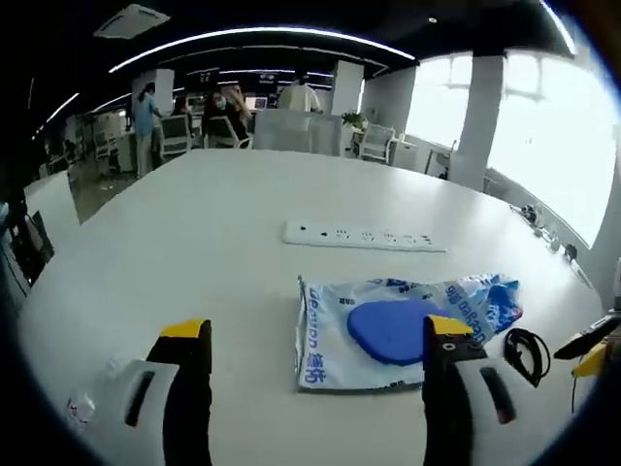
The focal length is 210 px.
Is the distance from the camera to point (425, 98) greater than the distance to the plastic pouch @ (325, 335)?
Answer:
yep
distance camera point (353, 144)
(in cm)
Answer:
317.0 cm
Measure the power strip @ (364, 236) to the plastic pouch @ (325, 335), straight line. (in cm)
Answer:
19.7 cm
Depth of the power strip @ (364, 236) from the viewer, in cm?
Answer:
32.8 cm
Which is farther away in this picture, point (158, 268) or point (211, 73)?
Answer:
point (211, 73)
